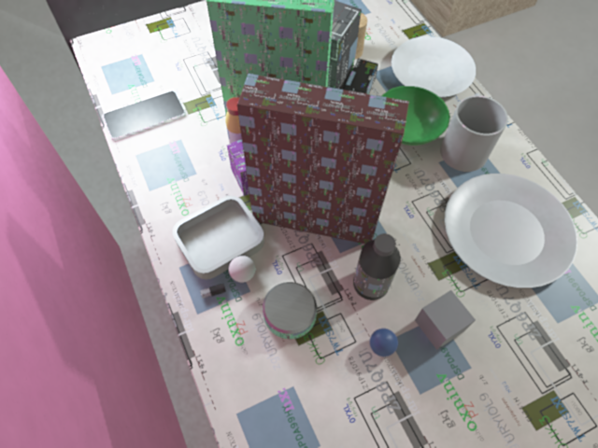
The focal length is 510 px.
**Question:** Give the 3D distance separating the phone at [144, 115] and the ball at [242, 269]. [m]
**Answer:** 0.41

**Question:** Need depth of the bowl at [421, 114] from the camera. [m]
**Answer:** 1.01

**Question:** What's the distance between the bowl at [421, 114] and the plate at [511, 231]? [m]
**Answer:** 0.29

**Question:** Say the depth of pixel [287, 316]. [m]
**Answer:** 0.78

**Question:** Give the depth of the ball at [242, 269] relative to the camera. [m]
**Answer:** 0.81

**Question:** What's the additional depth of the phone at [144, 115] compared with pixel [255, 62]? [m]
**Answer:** 0.17

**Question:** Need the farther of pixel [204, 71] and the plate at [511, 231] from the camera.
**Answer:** pixel [204, 71]

